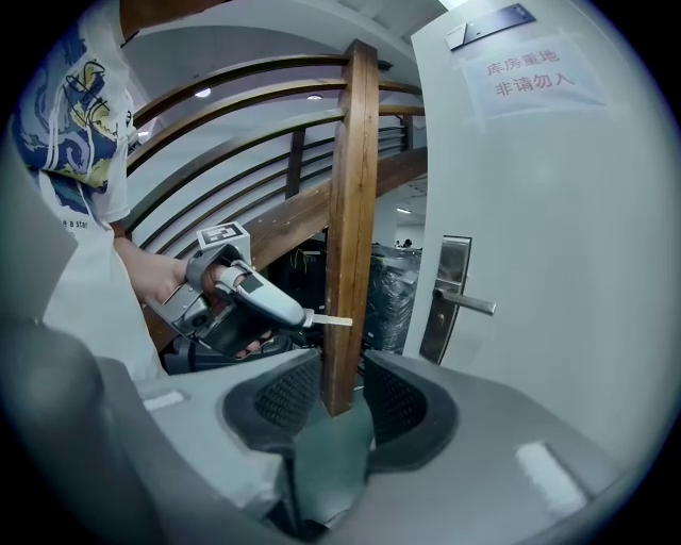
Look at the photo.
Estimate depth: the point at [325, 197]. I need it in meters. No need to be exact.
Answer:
0.69 meters
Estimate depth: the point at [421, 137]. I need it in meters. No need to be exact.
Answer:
2.35 meters
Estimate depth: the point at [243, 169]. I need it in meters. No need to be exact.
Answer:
1.41 meters
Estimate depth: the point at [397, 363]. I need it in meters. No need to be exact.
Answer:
0.08 meters
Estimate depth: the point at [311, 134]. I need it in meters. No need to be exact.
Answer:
1.63 meters
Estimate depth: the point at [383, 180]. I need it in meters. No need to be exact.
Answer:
0.81 meters
